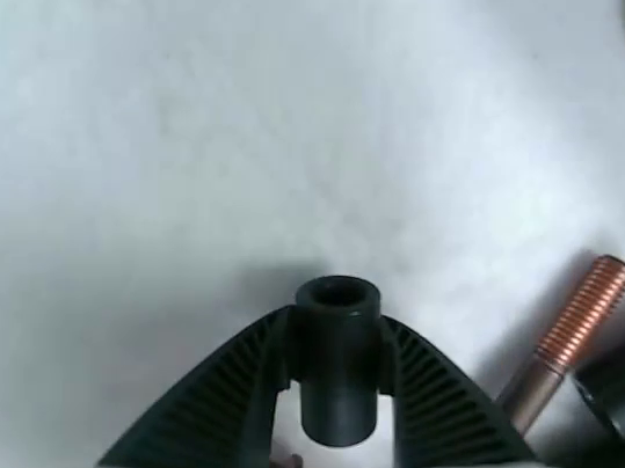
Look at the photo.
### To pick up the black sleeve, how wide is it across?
19mm

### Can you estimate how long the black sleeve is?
41mm

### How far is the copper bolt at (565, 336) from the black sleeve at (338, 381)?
54mm

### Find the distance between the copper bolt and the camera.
122mm

